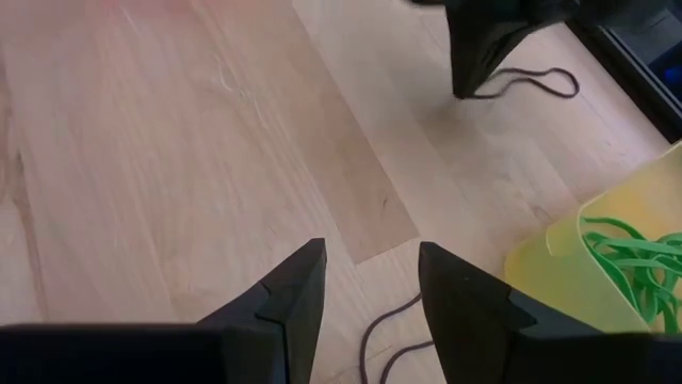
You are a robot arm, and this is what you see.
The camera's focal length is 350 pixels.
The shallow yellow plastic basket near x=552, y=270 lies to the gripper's right.
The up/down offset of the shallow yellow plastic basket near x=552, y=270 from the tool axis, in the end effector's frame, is 4.5 cm down.
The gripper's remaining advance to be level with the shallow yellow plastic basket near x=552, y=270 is 5.9 cm.
